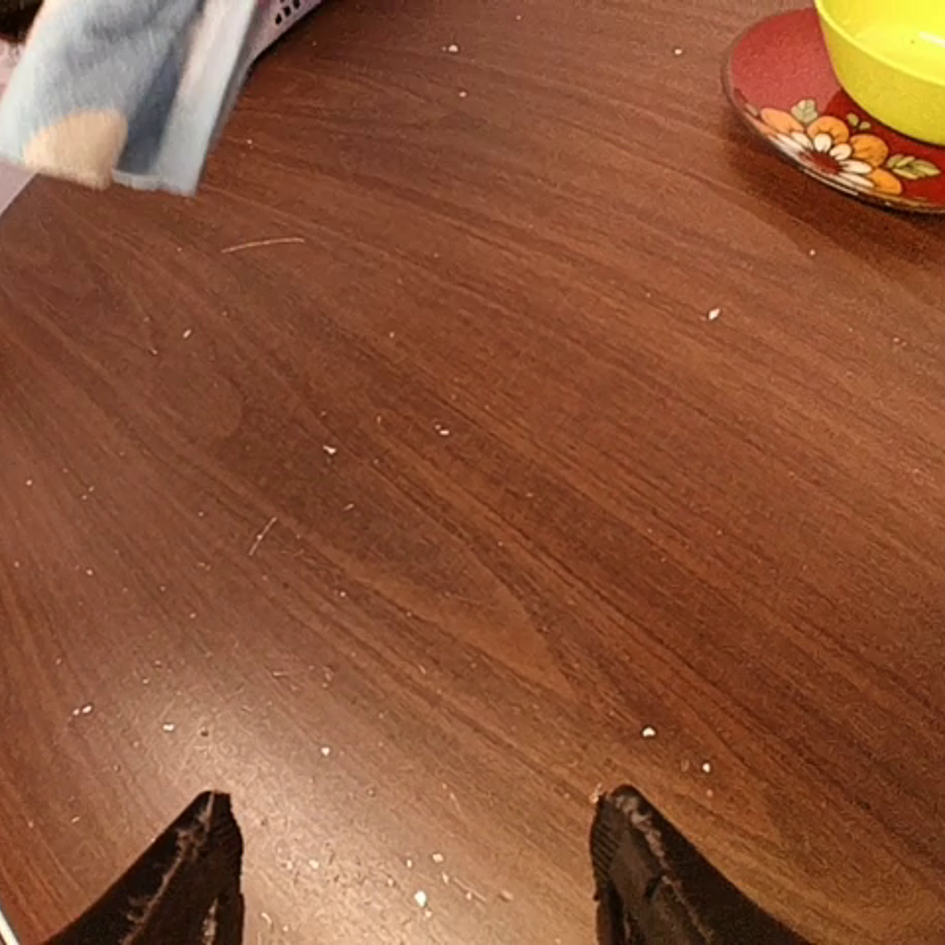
**How far do I need to slide sideways to line up with the towel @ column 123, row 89, in centimeters? No need to be exact. Number only. Positive means left.**
10

**Along the tool's pointing axis, how far past the tip is the towel, in centimeters? No need to be exact. Number only.**
15

